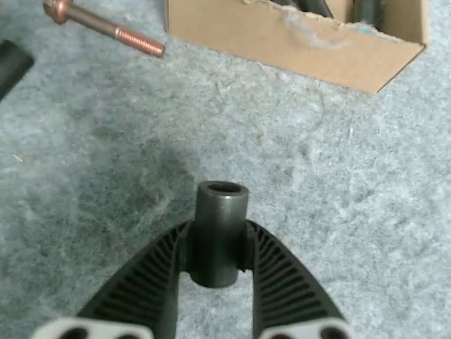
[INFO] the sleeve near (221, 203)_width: 0.9 in
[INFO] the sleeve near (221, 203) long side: 1.5 in
